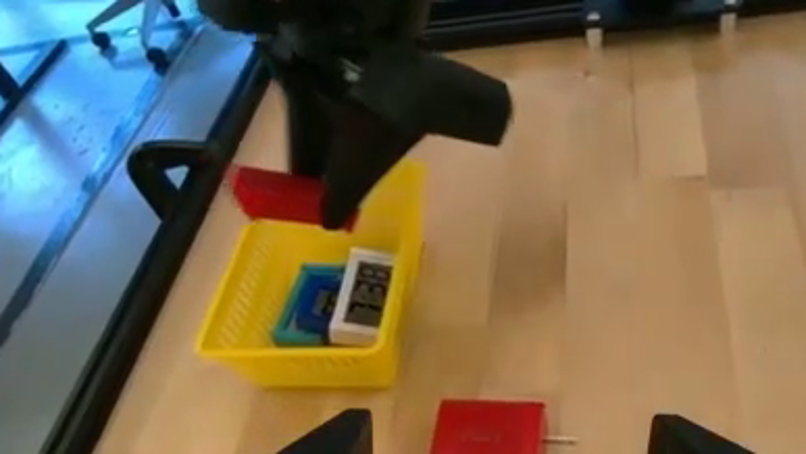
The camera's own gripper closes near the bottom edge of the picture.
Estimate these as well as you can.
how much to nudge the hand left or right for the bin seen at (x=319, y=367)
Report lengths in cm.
left by 8.2 centimetres
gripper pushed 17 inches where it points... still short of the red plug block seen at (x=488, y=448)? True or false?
false
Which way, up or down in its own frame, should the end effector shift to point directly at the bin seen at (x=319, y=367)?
down
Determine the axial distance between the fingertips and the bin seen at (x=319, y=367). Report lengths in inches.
10.0 inches
